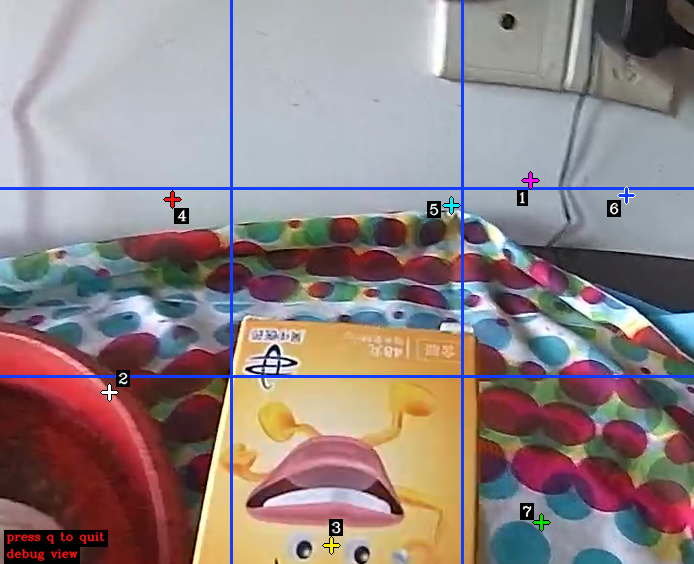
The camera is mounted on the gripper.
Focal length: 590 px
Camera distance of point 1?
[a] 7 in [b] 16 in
[b] 16 in
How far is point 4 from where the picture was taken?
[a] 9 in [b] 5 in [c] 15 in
[c] 15 in
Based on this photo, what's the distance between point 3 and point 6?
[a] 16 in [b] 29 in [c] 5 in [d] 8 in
[a] 16 in
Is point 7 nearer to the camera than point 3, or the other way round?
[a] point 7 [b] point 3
[b] point 3
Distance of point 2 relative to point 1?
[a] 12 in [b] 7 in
[a] 12 in
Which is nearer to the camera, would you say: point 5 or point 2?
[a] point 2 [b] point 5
[a] point 2
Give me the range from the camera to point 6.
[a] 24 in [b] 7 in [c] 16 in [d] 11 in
[c] 16 in
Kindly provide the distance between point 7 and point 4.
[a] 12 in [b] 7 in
[a] 12 in
